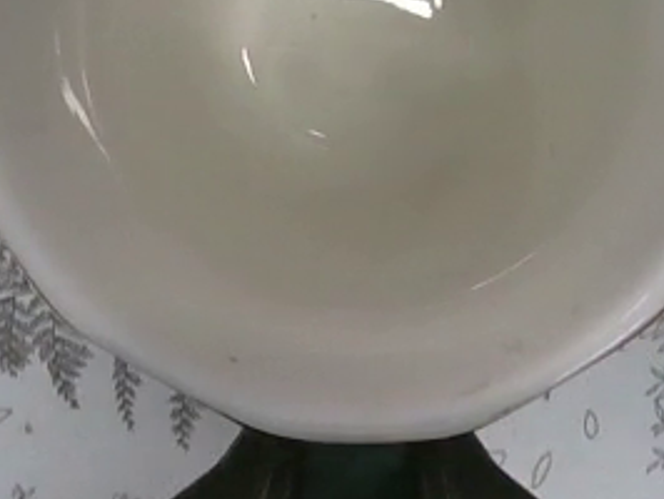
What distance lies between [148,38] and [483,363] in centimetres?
5.0

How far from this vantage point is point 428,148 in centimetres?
11.3

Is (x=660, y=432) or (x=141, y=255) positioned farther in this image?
(x=660, y=432)

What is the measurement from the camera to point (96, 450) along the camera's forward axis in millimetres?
217

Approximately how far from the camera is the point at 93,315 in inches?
3.73

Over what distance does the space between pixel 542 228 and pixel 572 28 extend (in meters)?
0.023

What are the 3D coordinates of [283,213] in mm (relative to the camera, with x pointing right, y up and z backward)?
(-5, 4, -112)

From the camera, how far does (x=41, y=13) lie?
0.099m

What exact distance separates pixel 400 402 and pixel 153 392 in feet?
0.416

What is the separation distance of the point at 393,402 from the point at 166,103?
41 mm

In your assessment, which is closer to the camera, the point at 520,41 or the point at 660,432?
the point at 520,41

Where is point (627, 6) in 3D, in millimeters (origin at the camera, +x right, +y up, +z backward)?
(31, 26, -102)

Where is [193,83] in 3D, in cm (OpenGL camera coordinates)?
(-1.5, 1.9, -11.2)

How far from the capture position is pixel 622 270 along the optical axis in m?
0.097

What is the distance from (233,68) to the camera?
0.114m

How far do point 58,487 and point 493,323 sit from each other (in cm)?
14.7

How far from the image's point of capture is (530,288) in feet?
0.333

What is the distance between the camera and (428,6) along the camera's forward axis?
0.116 m

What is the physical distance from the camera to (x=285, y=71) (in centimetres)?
11.6
